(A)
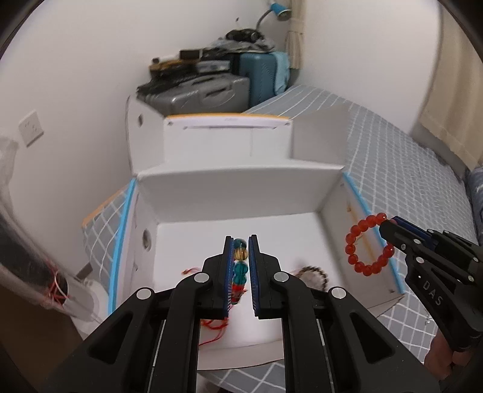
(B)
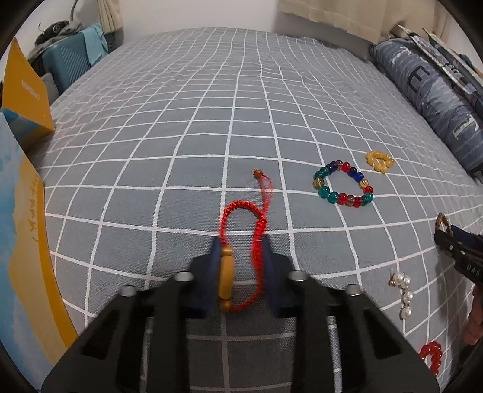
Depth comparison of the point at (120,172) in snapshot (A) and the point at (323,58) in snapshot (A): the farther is the point at (323,58) in snapshot (A).
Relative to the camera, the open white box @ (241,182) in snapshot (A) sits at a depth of 27.5 cm.
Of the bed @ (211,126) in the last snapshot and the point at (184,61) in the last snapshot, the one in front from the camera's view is the bed @ (211,126) in the last snapshot.
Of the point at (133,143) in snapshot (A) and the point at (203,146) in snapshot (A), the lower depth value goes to the point at (133,143) in snapshot (A).
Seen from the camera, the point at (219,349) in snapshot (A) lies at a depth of 19.6 cm.
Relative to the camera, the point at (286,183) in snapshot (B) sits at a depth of 15.7 cm.
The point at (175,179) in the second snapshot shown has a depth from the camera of 15.0 cm.
